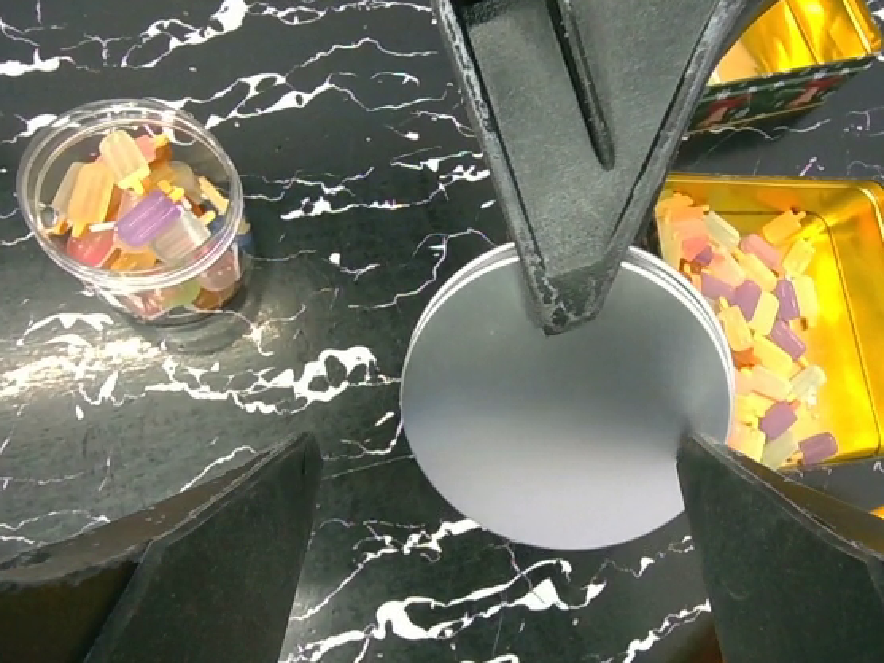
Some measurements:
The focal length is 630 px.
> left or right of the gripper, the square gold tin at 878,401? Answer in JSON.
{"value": "right"}
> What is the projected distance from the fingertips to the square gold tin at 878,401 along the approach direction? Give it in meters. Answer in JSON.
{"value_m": 0.155}
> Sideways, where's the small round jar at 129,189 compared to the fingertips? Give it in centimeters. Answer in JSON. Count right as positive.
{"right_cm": -16.6}
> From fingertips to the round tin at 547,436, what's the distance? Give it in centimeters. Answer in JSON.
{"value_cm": 1.8}
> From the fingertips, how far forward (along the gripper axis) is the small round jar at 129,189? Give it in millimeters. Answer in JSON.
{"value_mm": 158}
